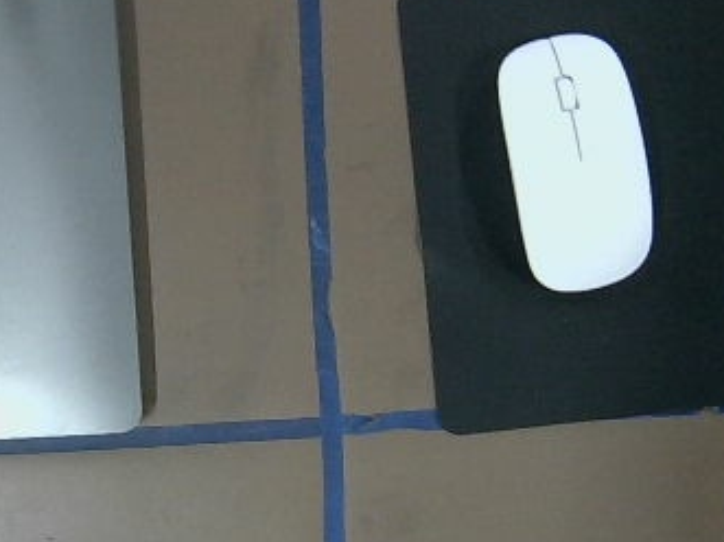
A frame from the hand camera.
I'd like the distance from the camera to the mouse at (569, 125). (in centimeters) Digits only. 44.0
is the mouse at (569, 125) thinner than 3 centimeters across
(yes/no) No
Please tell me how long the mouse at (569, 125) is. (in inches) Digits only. 4.4
